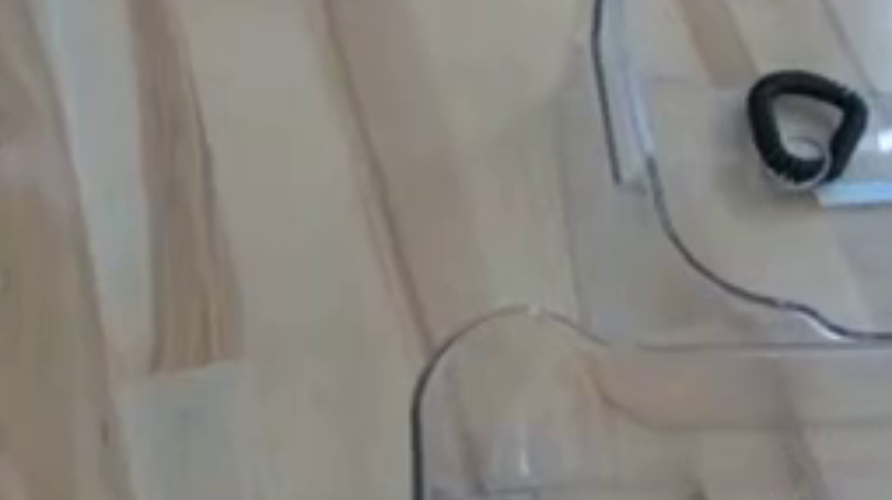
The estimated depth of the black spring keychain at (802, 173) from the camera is 434 mm.
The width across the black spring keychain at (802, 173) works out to 46 mm.
